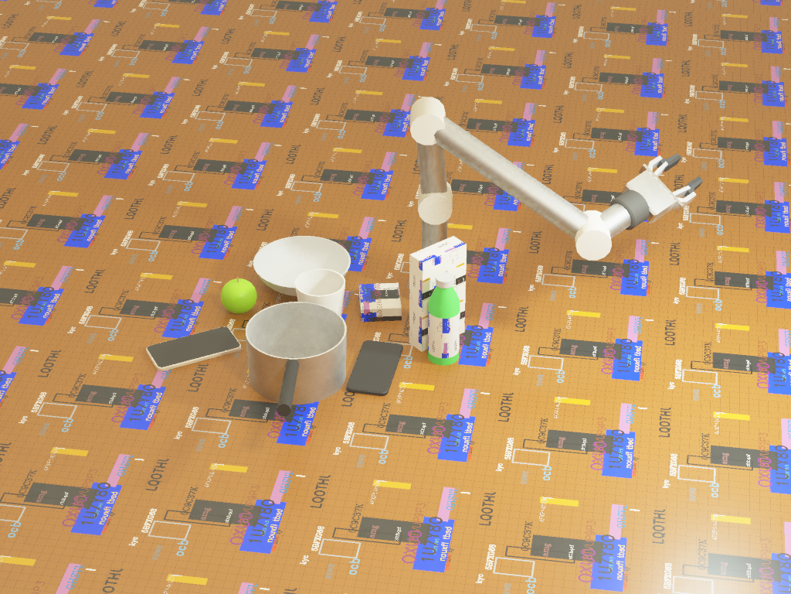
The phone at 193,348 to the bowl at 298,259, how far? Answer in a sentence.
In the real scene, the phone at 193,348 and the bowl at 298,259 are separated by 0.3 meters, point to point.
I'd like the distance from the camera to the bowl at 298,259. Answer in a sentence.
Relative to the camera, the bowl at 298,259 sits at a depth of 3.4 meters.
Depth estimate for the box at 379,302, please. Tell me briefly.
The box at 379,302 sits 3.2 meters from the camera.
How far would I have to move to get from the spot at 655,219 to the spot at 324,302 in a straight line? Answer in a sentence.
The distance of the spot at 655,219 from the spot at 324,302 is about 0.6 meters.
Could you estimate how far the phone at 193,348 is from the camera? Answer in a sentence.
From the lens, the phone at 193,348 is about 3.1 meters away.
how far apart the spot at 379,370 and the box at 379,302
Answer in a sentence.
The segment joining the spot at 379,370 and the box at 379,302 has a length of 0.2 meters.
Are the camera and the spot at 379,370 less than 2 meters apart?
No
Now find how far the spot at 28,540 is from the spot at 412,291. Answer in a sentence.
A string stretched from the spot at 412,291 to the spot at 28,540 would measure 0.8 meters.
